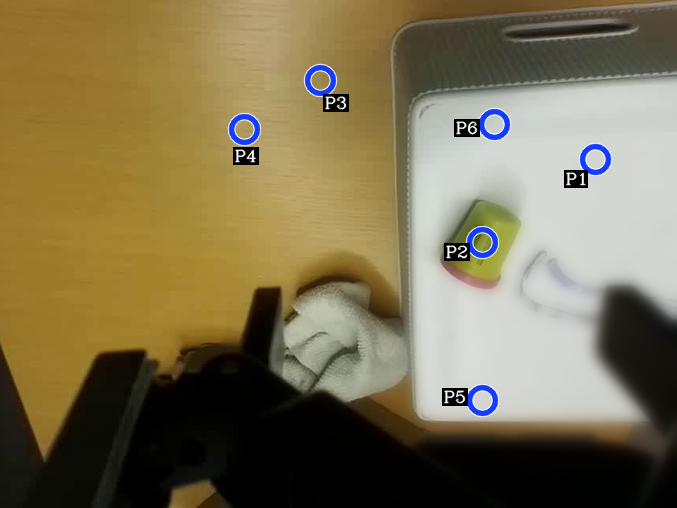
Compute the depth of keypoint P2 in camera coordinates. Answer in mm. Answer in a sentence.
The range from the camera to keypoint P2 is 452 mm.
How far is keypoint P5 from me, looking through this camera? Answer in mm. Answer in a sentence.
The estimated depth of keypoint P5 from the camera is 590 mm.
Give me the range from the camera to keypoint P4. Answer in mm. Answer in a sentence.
Measured from the camera, keypoint P4 is 619 mm away.
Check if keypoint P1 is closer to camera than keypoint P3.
yes
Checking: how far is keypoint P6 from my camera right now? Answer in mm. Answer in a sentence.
The image puts keypoint P6 at a depth of 426 mm.
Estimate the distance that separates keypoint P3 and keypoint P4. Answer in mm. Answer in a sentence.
As the crow flies, keypoint P3 to keypoint P4 is 99 mm.
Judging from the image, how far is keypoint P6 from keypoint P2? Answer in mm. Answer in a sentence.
As the crow flies, keypoint P6 to keypoint P2 is 90 mm.
